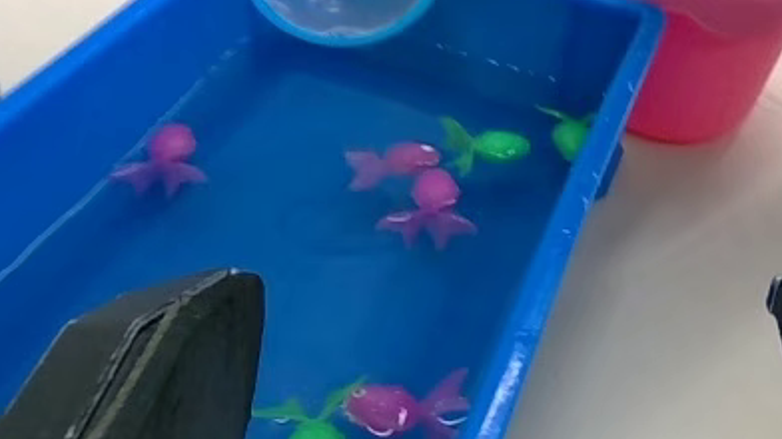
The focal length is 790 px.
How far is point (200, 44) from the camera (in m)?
0.33
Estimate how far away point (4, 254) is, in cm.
26.8
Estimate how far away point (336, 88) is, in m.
0.39
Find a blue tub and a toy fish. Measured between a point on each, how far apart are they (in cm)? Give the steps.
Blue tub: at (4, 234), depth ≈ 26.6 cm
Toy fish: at (172, 144), depth ≈ 32.2 cm
Difference across the image ≈ 5.2 cm
Depth difference = 32.2 − 26.6 = 5.6 cm
Distance = √(difference across the image² + depth difference²) = √(5.2² + 5.6²) = 7.6 cm
